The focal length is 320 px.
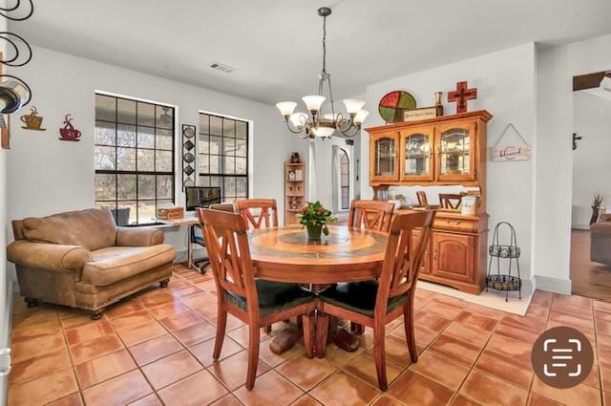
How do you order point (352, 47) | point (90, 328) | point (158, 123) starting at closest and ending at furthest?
point (90, 328)
point (352, 47)
point (158, 123)

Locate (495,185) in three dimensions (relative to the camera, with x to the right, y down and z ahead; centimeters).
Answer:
(208, -19, 349)

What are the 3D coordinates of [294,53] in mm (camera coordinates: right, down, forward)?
(-121, -1638, 3494)

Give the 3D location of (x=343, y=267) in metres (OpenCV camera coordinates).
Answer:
(0.20, 0.34, 1.70)

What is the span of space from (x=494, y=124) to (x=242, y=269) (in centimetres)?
320

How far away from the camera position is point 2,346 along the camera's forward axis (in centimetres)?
185

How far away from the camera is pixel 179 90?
4.46 m

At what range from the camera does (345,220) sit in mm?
8555

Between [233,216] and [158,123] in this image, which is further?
[158,123]

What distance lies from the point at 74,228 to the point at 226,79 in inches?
101

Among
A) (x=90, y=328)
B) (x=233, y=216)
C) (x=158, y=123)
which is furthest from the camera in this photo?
(x=158, y=123)

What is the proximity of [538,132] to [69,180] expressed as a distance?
205 inches

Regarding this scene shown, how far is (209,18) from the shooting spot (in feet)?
9.14

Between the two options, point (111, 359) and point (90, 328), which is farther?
point (90, 328)

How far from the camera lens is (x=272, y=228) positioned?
2859 mm

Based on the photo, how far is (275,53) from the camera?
3479 mm

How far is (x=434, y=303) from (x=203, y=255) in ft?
10.8

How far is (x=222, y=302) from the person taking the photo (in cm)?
201

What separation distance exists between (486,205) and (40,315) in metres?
4.46

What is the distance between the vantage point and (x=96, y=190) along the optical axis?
395 centimetres

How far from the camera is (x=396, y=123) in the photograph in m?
3.87

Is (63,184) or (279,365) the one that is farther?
(63,184)

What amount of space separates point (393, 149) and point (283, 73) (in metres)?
1.71
